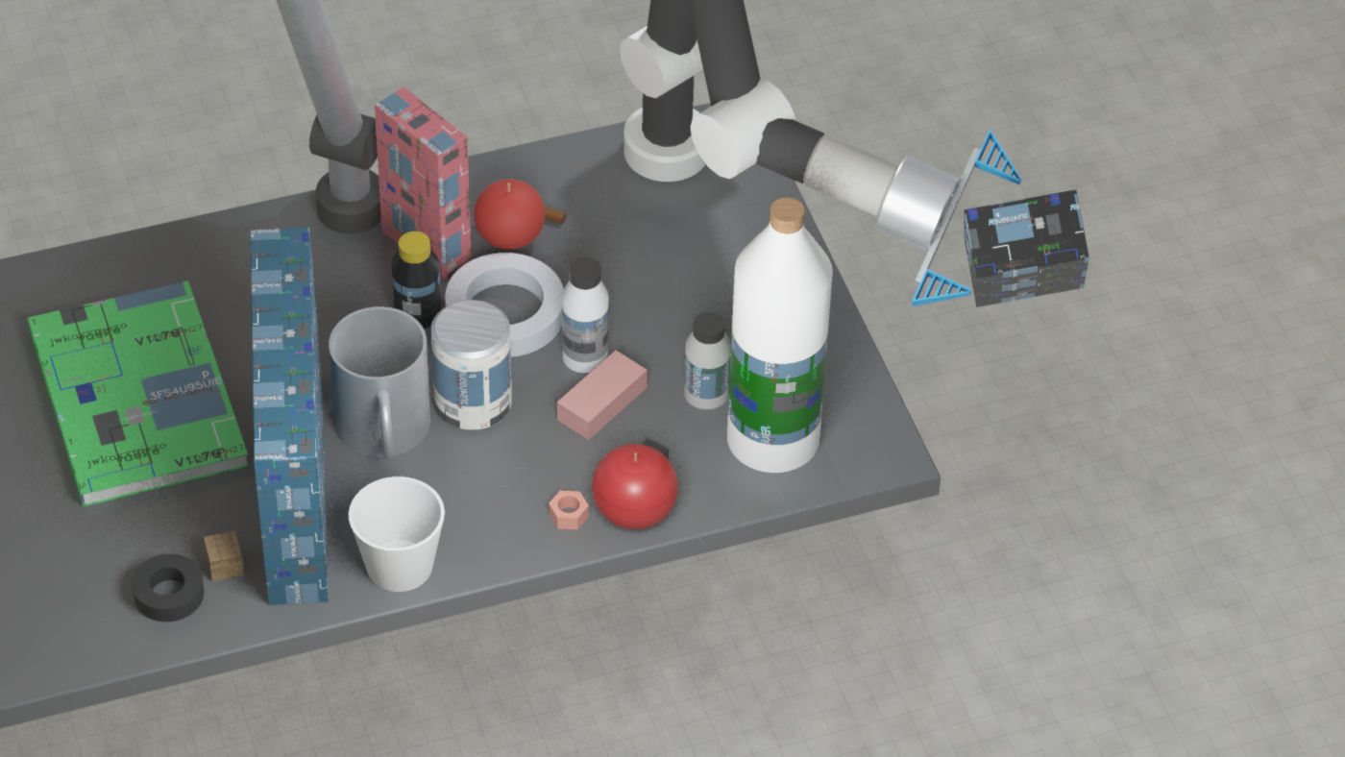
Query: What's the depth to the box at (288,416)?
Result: 3.20 m
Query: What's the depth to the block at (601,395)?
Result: 3.46 m
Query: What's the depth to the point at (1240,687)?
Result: 4.13 m
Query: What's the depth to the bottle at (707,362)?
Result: 3.43 m
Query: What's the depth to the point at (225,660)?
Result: 3.29 m
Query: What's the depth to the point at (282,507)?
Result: 3.21 m
